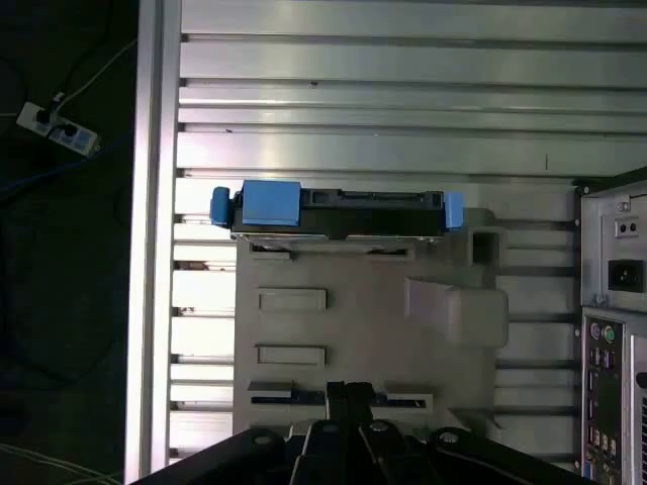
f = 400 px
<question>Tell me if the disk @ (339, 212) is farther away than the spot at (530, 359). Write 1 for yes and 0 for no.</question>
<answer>0</answer>
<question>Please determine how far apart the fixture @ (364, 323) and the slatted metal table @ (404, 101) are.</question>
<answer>Somewhere around 19.5 cm.</answer>
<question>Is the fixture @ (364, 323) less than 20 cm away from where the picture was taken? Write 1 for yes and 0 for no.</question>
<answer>0</answer>
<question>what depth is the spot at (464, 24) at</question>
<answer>Approximately 35.0 cm.</answer>
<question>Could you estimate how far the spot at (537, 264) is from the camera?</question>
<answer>Estimated at 34.3 cm.</answer>
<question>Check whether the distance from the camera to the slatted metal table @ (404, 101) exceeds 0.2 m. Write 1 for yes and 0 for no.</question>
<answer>1</answer>
